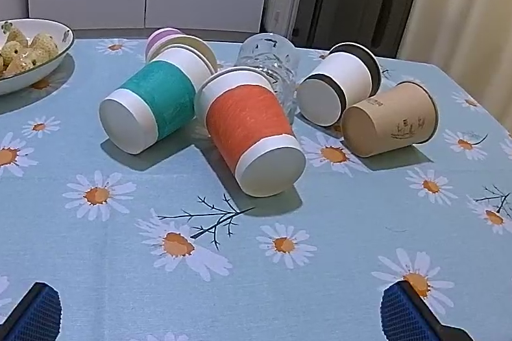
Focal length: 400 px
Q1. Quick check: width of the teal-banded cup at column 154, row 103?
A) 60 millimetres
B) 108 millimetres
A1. A

